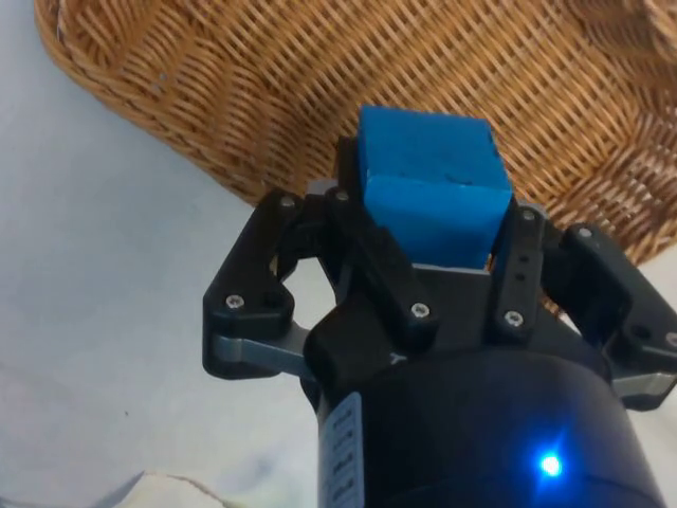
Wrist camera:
farther one between pixel (x=110, y=185) and the cube seen at (x=430, y=191)	Pixel (x=110, y=185).
more distant of pixel (x=261, y=239) / pixel (x=420, y=127)	Pixel (x=420, y=127).
closer to viewer pixel (x=405, y=85) vs pixel (x=193, y=401)	Pixel (x=405, y=85).
